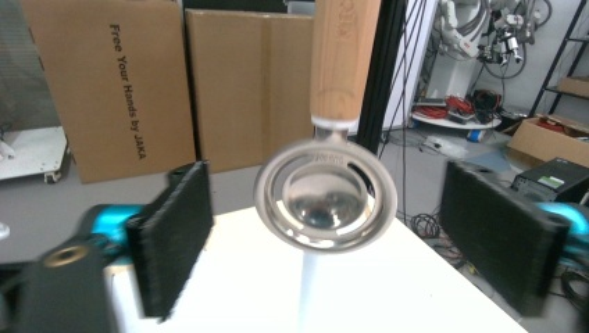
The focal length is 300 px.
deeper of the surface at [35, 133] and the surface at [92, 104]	the surface at [35, 133]
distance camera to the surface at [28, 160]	1.71 metres
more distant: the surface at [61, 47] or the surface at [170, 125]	the surface at [170, 125]
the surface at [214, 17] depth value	1.48 metres
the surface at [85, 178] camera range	1.65 metres
